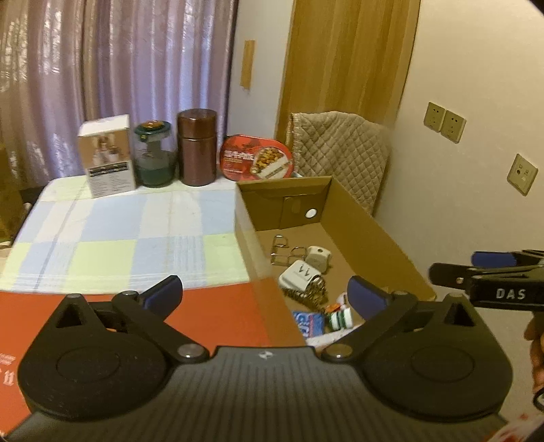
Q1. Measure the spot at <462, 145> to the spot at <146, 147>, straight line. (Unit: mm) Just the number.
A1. 955

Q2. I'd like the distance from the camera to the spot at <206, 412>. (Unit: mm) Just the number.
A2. 39

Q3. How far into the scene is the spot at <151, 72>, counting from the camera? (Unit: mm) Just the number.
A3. 1179

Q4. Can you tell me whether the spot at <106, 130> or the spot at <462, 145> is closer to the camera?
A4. spot at <106, 130>

